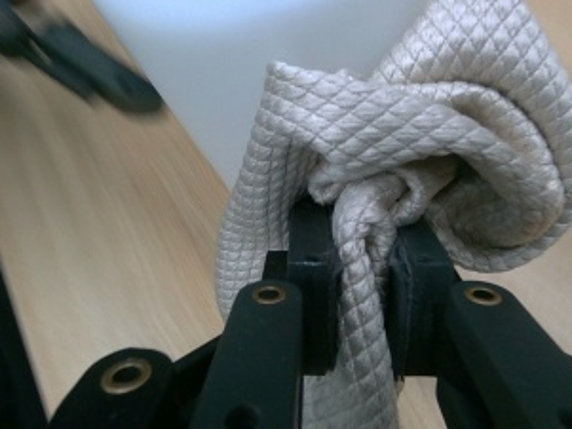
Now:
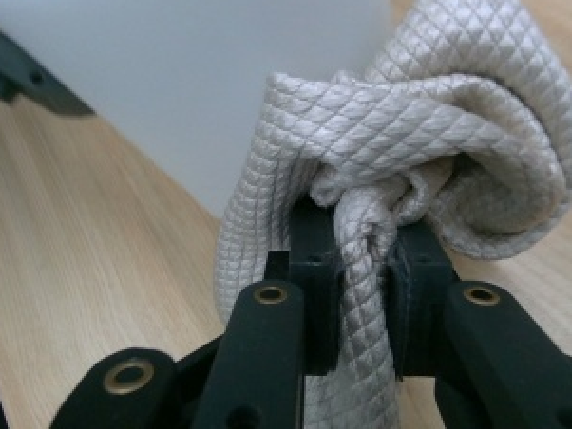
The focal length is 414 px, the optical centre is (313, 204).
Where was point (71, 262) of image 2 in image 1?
[107, 255]
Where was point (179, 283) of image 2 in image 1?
[211, 278]
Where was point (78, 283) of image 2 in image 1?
[114, 275]
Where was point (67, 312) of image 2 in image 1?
[103, 301]
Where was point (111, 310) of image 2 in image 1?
[145, 300]
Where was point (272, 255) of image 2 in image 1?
on the gripper
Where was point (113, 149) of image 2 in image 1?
[148, 151]
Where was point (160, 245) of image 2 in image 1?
[193, 243]
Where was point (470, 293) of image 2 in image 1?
on the gripper
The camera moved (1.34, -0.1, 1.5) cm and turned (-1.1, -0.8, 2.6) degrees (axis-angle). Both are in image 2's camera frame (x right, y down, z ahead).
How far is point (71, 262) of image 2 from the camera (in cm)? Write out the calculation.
Match in image 1: (107, 255)
Lens distortion: small
With the camera's turn undone = (107, 255) rotated by (1.1, 0.8, -2.6) degrees = (117, 256)
Shift in x = 117 − 71 = 46 px
Pixels from centre = 117 − 313 = -196 px
Depth = (focal length × move right − pixels from centre × move ahead) / shift = (414 × 1.34 − (-196) × 1.5) / 46 = (554.76 − (-294)) / 46 = 848.76 / 46 = 18.5 cm
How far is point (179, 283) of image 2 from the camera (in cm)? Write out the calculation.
Match in image 1: (211, 278)
Lens distortion: small
With the camera's turn undone = (211, 278) rotated by (1.1, 0.8, -2.6) degrees = (221, 274)
Shift in x = 221 − 179 = 42 px
Pixels from centre = 221 − 313 = -92 px
Depth = (focal length × move right − pixels from centre × move ahead) / shift = (414 × 1.34 − (-92) × 1.5) / 42 = (554.76 − (-138)) / 42 = 692.76 / 42 = 16.5 cm
